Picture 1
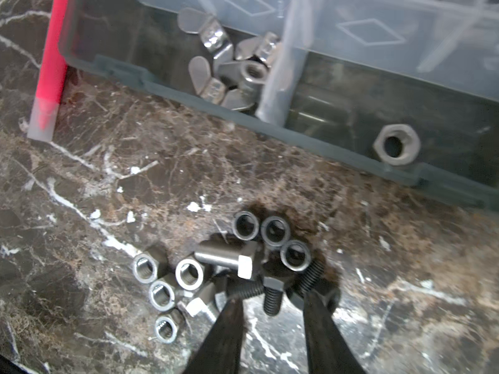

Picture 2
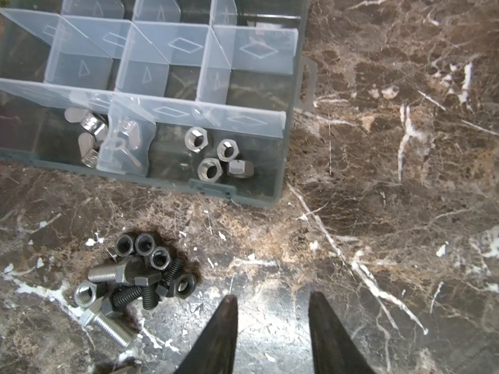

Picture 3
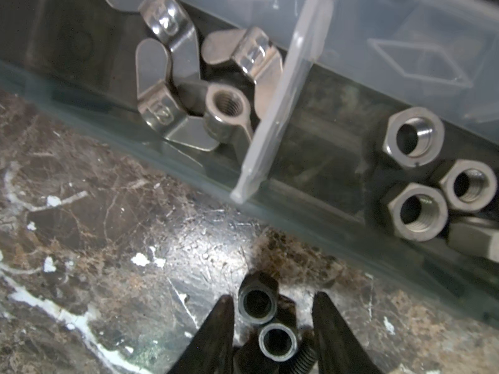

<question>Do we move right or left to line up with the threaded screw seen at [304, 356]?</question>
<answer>Right, judging by the image.</answer>
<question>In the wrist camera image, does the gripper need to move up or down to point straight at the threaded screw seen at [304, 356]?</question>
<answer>Needs to go down.</answer>
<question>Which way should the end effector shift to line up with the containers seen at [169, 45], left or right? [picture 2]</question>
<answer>Left, I think.</answer>
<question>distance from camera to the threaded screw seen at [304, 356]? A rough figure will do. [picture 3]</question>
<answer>I'd estimate 4in.</answer>
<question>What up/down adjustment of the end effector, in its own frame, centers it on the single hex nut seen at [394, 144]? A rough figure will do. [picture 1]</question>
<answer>Around 2in up, I think.</answer>
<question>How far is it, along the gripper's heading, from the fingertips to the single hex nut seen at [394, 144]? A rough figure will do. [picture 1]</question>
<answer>3in forward.</answer>
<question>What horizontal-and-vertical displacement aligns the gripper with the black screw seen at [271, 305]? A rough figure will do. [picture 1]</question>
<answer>0in to the left and 2in down should do it.</answer>
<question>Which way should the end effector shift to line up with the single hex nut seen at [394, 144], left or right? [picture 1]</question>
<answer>My answer: right.</answer>
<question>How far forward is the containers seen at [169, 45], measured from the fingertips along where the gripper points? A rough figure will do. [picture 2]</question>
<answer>Close to 7in.</answer>
